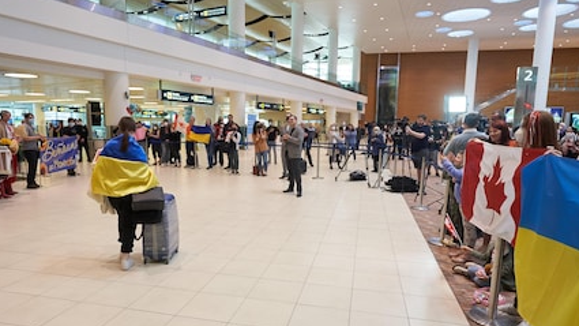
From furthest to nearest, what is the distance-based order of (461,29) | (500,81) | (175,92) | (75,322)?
1. (500,81)
2. (461,29)
3. (175,92)
4. (75,322)

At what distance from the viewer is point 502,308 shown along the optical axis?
3255 mm

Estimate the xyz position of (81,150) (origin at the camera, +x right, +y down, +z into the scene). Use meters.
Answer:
(-7.96, -0.43, 13.62)

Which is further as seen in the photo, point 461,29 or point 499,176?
point 461,29

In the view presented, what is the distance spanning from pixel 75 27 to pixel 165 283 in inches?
388

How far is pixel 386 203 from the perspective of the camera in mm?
7761

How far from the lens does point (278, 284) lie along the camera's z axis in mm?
3655

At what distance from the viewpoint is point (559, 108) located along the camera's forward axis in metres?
31.5

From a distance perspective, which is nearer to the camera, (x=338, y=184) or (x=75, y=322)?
(x=75, y=322)

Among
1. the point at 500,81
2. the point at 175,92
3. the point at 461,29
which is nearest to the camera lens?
the point at 175,92

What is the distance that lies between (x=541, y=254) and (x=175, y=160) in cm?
1308

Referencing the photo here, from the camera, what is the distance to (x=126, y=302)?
3.17 metres

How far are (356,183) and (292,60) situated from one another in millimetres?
16045

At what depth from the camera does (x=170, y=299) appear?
324 centimetres

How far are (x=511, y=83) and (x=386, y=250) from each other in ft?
115

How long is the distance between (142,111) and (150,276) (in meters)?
30.0

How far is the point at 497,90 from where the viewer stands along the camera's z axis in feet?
113

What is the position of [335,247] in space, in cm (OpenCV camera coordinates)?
(59, 113, 490)

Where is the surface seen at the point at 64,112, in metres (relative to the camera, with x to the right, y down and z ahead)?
(-20.41, -4.48, 32.51)

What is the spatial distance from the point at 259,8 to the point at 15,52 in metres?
21.6

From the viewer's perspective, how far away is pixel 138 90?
19.3 m

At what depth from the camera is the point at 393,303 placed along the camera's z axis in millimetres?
3347

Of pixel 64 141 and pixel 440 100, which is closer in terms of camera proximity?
pixel 64 141
